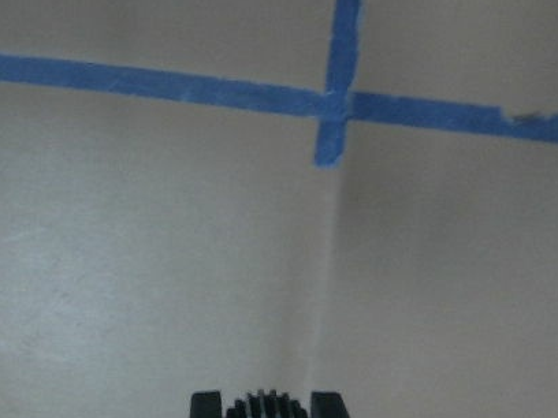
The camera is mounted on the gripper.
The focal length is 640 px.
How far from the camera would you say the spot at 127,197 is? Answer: About 230 millimeters.
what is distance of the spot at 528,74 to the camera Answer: About 219 millimeters.
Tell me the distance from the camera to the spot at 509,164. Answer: About 225 millimeters.
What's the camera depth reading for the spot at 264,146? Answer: About 226 millimeters.
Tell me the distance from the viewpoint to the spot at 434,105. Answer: About 221 millimeters.
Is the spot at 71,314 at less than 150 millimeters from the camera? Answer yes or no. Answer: No.
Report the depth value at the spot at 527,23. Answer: About 216 millimeters.
